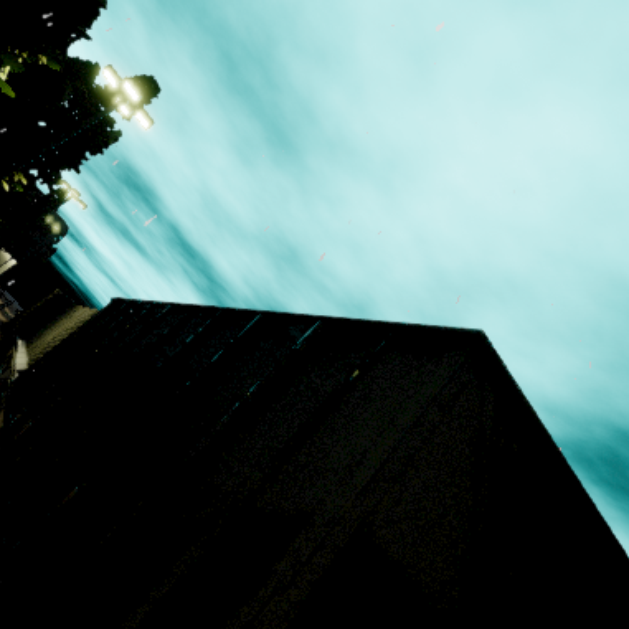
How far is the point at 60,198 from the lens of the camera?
210 feet

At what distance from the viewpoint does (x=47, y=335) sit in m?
19.0

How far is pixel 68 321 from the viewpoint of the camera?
18.8 metres

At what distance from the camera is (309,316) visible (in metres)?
4.34
